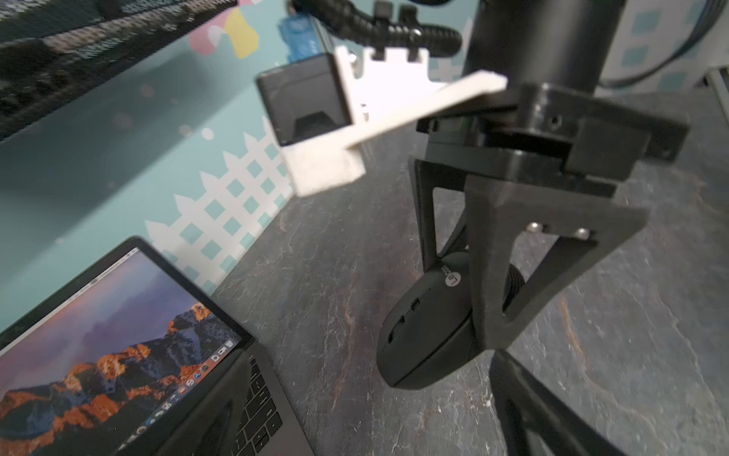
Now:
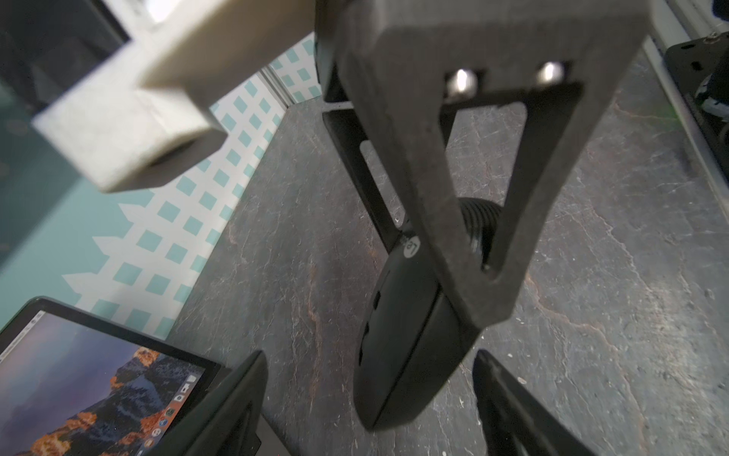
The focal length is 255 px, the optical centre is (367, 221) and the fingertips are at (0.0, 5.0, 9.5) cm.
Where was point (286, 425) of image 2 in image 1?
[307, 414]
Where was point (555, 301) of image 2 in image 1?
[603, 377]
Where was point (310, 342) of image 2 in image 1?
[342, 343]
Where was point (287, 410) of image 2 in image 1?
[310, 401]
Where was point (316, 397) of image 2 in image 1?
[341, 397]
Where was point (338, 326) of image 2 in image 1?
[371, 336]
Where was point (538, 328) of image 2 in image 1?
[580, 399]
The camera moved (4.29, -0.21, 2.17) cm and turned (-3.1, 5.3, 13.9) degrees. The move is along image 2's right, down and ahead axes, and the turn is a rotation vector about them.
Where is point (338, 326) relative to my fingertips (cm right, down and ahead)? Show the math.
In image 1: (371, 336)
Lens distortion: small
Without the rotation = (371, 336) rotated by (3.1, -5.3, -13.9) degrees = (373, 318)
Disparity in x = 373 − 338 = 35 px
Pixels from centre = 373 − 367 = 6 px
Depth = (focal length × move right − pixels from centre × move ahead) / disparity = (255 × 4.29 − 6 × 2.17) / 35 = (1093.95 − 13.02) / 35 = 1080.93 / 35 = 30.9 cm
Right of the camera ≈ -3.6 cm
Down from the camera ≈ 11.9 cm
Offset = (right, down, depth) − fingertips = (-3.6, 11.9, 30.9) − (0.0, 5.0, 9.5) = (-3.6, 6.9, 21.4) cm
If I closed now, would that point be between the fingertips? no
